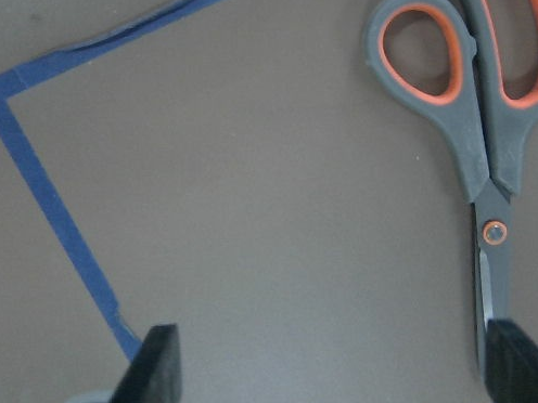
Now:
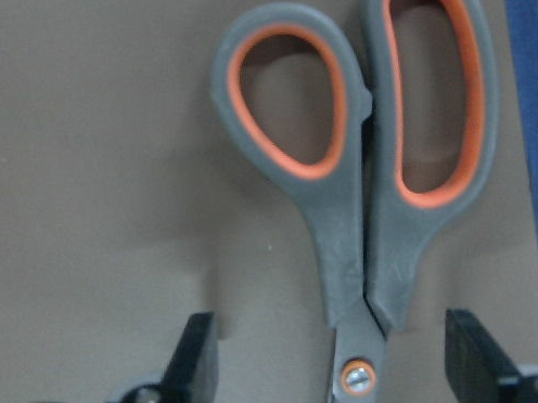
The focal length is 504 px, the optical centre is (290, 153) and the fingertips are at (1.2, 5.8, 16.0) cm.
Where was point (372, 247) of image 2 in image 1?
[491, 142]
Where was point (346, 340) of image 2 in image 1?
[483, 209]
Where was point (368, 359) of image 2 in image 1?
[499, 218]
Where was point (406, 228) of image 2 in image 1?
[513, 123]
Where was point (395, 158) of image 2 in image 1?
[498, 78]
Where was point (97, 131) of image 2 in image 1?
[290, 103]
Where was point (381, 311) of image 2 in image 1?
[503, 184]
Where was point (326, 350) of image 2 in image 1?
[467, 219]
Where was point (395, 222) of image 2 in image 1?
[505, 121]
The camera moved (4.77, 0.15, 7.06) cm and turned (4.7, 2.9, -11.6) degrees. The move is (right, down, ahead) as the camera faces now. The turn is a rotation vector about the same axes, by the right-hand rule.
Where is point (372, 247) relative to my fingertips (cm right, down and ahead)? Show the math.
Match in image 1: (491, 142)
Lens distortion: small
Corrected for the turn = (491, 142) rotated by (-4.7, -2.9, 11.6) degrees = (457, 221)
Shift in x = 457 - 372 = 85 px
Pixels from centre = 457 - 290 = 167 px
Depth = (focal length · move right - pixels from centre · move ahead) / shift = (504 · 4.77 - 167 · 7.06) / 85 = (2404.08 - 1179.02) / 85 = 1225.06 / 85 = 14.4 cm
Right of the camera = (x - centre x) · depth / focal length = (372 - 290) · 14.4 / 504 = 2.3 cm
Down from the camera = (y - centre y) · depth / focal length = (247 - 153) · 14.4 / 504 = 2.7 cm
Offset = (right, down, depth) - fingertips = (2.3, 2.7, 14.4) - (1.2, 5.8, 16.0) = (1.1, -3.1, -1.6) cm
Is that point where the fingertips would close? no
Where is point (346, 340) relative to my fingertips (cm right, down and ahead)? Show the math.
Match in image 1: (483, 209)
Lens distortion: small
Corrected for the turn = (483, 209) rotated by (-4.7, -2.9, 11.6) degrees = (438, 285)
Shift in x = 438 - 346 = 92 px
Pixels from centre = 438 - 290 = 148 px
Depth = (focal length · move right - pixels from centre · move ahead) / shift = (504 · 4.77 - 148 · 7.06) / 92 = (2404.08 - 1044.88) / 92 = 1359.2 / 92 = 14.8 cm
Right of the camera = (x - centre x) · depth / focal length = (346 - 290) · 14.8 / 504 = 1.6 cm
Down from the camera = (y - centre y) · depth / focal length = (340 - 153) · 14.8 / 504 = 5.5 cm
Offset = (right, down, depth) - fingertips = (1.6, 5.5, 14.8) - (1.2, 5.8, 16.0) = (0.4, -0.3, -1.2) cm
Is that point where the fingertips would close? yes
